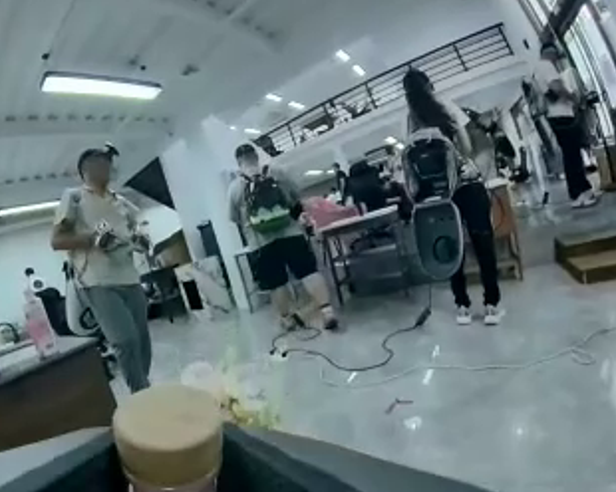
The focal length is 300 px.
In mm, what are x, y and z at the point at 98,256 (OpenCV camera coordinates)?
(-1076, 39, 1309)

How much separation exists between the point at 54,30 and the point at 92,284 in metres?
1.93

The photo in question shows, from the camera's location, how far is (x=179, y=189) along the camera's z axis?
416.8 cm

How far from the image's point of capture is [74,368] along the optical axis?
630 millimetres

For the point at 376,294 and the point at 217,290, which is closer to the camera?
the point at 376,294

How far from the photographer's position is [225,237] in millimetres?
3706

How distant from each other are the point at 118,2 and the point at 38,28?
0.60 metres

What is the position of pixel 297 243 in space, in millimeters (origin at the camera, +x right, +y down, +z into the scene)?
(-83, -24, 2453)

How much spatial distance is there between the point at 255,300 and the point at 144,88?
2.63 meters

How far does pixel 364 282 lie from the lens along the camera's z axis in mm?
3158

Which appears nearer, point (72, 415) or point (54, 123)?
point (72, 415)

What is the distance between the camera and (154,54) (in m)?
2.32

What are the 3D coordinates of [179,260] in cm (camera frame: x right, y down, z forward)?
(-186.2, 20.3, 418.3)

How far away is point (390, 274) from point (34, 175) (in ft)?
15.56

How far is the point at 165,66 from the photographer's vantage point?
2.60 metres

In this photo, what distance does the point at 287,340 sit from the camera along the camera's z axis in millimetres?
2360

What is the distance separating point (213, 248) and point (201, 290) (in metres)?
0.81

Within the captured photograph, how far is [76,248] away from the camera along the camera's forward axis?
1.26m

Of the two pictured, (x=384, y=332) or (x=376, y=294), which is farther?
(x=376, y=294)

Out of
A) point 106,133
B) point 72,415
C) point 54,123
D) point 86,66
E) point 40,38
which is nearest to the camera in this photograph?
point 72,415

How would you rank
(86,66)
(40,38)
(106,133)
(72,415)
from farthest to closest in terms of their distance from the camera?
(106,133), (86,66), (40,38), (72,415)

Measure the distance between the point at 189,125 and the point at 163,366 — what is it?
9.992 feet

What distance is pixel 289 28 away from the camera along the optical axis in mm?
2951
